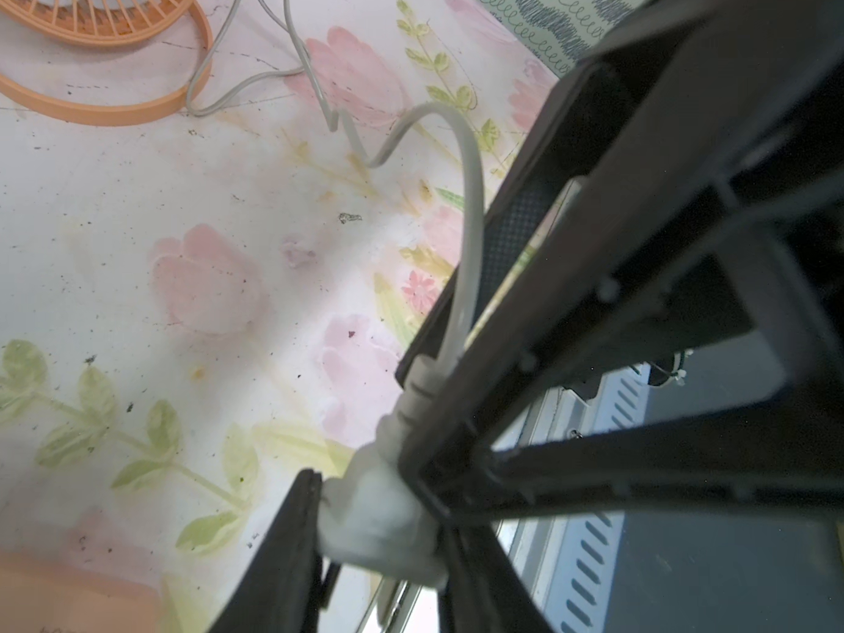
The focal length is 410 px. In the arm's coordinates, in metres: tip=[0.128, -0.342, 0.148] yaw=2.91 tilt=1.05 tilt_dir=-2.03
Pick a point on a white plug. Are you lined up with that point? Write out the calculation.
White plug: pixel (375, 519)
Spot straight below the gripper: (377, 491)
Offset right in the picture: about -0.008 m
Offset up in the picture: about -0.005 m
Picture right, in the arm's axes = (cos(yaw), sin(yaw)) = (cos(2.91), sin(2.91)) = (-0.973, 0.230)
Picture up, in the arm's axes = (-sin(yaw), cos(yaw)) = (-0.230, -0.973)
Move = offset right * picture right + offset up * picture up = -0.008 * (-0.973, 0.230) + (-0.005) * (-0.230, -0.973) = (0.009, 0.003) m
Target = tip + move = (0.128, -0.342) + (0.009, 0.003) = (0.137, -0.339) m
Length of the move = sqrt(0.009^2 + 0.003^2) = 0.009 m
Lined up (within 0.02 m)? 0.009 < 0.02, so yes
